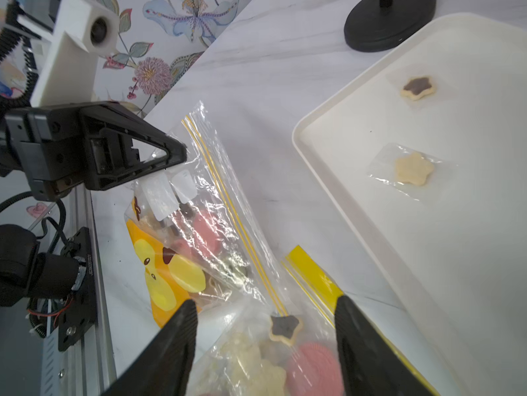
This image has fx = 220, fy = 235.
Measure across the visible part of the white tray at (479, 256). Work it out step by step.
Actual size ≈ 31.8 cm
Edge pixels: (439, 18), (439, 353)
Apparent size = 353 − 18 = 335 px
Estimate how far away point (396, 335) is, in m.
0.171
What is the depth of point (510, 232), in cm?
16.1
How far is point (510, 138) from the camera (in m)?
0.186
